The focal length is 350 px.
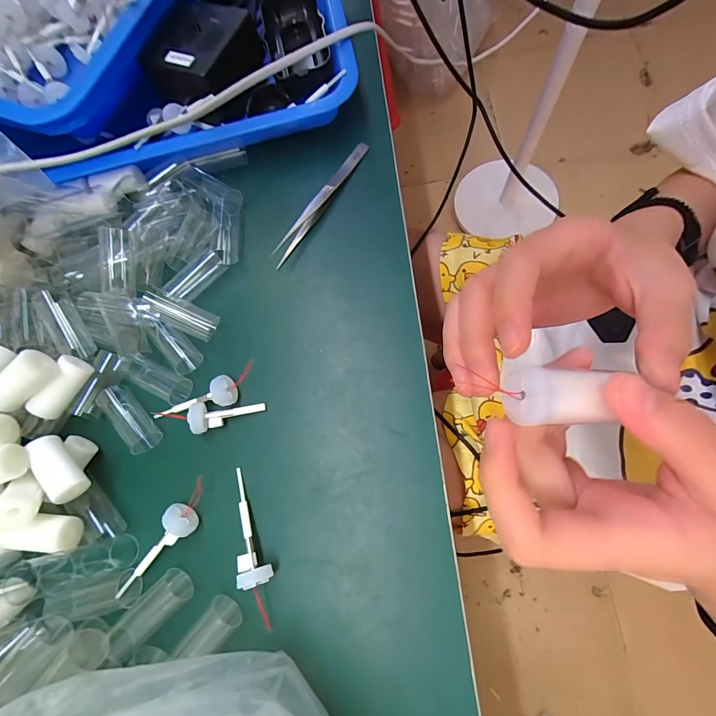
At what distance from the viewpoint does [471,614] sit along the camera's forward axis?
2.694 feet

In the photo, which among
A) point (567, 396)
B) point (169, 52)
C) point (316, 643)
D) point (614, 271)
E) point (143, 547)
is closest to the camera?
point (567, 396)

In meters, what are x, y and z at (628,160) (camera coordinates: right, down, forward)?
(0.870, -0.635, 1.133)

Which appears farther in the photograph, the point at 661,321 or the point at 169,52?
the point at 169,52

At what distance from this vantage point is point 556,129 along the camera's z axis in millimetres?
1263

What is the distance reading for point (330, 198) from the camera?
283 millimetres

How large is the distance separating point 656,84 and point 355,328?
1.74 metres

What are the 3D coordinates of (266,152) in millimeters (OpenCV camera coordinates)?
(-81, -182, 311)

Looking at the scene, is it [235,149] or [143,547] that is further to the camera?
[235,149]

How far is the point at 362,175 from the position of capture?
0.30m

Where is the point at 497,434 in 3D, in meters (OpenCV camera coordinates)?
(0.048, 0.027, 0.122)

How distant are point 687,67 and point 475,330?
6.096ft

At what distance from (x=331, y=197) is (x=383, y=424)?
7.26 inches

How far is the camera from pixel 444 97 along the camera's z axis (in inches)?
50.15

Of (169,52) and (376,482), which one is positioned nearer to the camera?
(376,482)

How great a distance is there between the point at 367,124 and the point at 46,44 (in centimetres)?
26.4

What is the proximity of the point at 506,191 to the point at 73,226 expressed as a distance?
3.682ft

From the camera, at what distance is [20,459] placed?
0.689 feet

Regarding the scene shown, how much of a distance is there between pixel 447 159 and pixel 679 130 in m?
1.09

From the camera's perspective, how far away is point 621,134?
1325mm

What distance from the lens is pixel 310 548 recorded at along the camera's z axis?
22.1 centimetres

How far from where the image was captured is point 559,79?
782 millimetres

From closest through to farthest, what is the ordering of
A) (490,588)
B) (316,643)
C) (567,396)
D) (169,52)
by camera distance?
(567,396)
(316,643)
(169,52)
(490,588)
